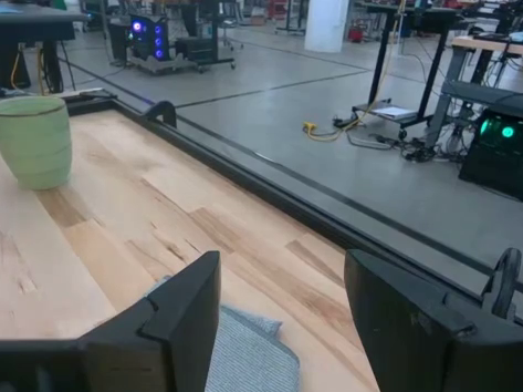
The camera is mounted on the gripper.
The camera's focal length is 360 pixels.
Prompt: If the photo were rotated a quarter turn counterclockwise, would the green mug end up nearer the top or bottom?
Response: Bottom.

Prompt: If the green mug were slid sideways to the nearer side edge of the photo, which edge would it reach, right or left?
Response: Left.

